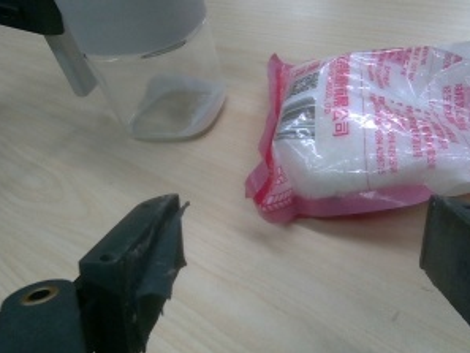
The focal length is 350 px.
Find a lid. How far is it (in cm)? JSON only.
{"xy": [117, 27], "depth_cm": 20.3}
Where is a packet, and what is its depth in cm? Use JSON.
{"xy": [402, 124], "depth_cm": 15.9}
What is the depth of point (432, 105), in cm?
18.9
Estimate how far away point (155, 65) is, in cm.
22.9
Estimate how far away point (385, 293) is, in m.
0.154
